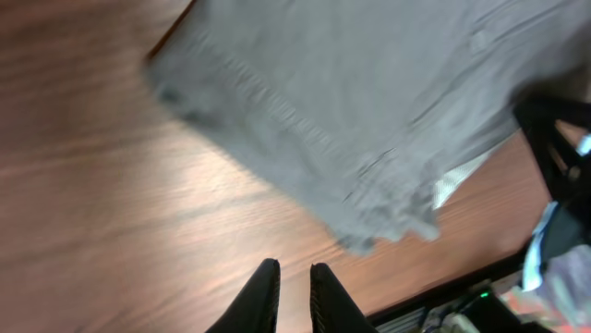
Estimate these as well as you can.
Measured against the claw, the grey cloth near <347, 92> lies right.
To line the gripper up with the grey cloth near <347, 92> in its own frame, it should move 3.7 cm to the right and 2.5 cm up.
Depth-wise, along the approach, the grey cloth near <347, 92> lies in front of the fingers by 14.8 cm.
